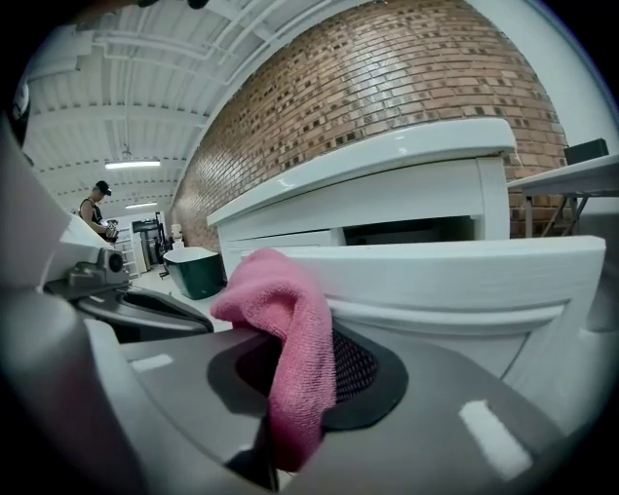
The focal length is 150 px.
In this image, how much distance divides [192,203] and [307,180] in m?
3.304

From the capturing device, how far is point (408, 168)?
20.3 centimetres

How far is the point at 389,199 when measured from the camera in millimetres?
236

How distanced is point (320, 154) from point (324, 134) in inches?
4.81

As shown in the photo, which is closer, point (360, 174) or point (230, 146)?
point (360, 174)

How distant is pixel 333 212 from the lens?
12.09 inches

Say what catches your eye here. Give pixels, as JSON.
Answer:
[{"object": "crumpled pink terry cloth", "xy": [289, 340]}]

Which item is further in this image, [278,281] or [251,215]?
[251,215]

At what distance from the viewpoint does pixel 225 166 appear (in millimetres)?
1438

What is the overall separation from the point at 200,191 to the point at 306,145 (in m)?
2.260

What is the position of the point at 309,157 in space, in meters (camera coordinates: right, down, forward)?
(-0.001, -0.557, 0.821)

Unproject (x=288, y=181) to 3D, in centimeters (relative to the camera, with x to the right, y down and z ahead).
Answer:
(-4.9, -14.9, 31.3)

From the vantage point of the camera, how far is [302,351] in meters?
0.064

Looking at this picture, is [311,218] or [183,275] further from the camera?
[183,275]

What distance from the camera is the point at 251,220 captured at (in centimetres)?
48.8

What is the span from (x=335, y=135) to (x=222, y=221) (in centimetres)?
74.2

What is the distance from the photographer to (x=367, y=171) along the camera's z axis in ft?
0.780

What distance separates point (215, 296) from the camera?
170.9cm
